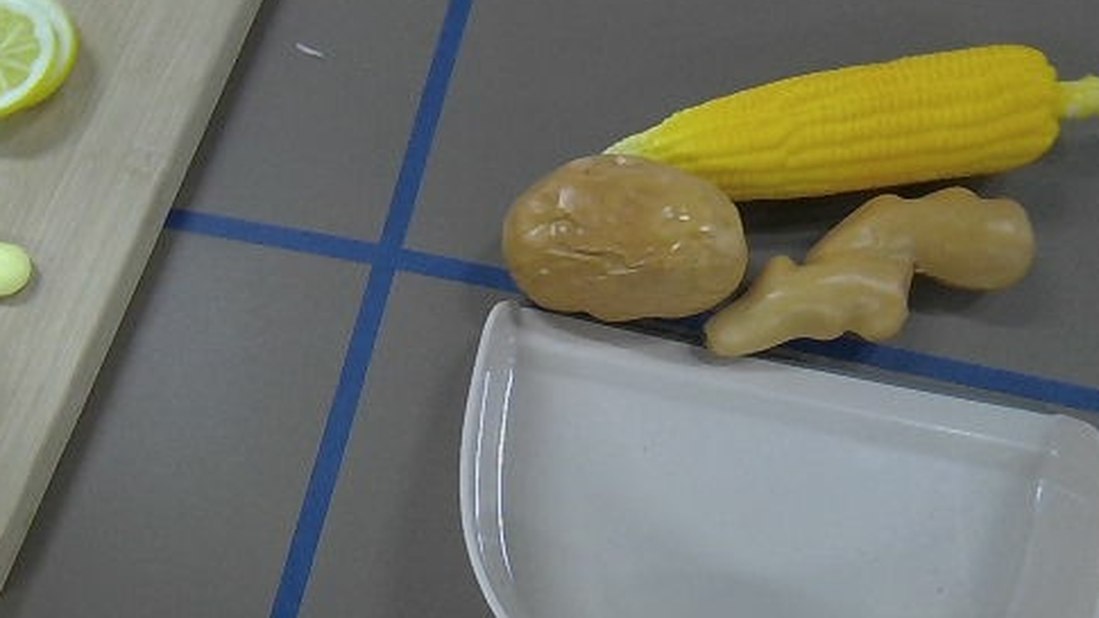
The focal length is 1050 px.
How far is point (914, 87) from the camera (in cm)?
40.4
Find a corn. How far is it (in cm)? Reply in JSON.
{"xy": [957, 112], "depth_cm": 40.4}
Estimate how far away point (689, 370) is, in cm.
41.9
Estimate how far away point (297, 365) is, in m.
0.428
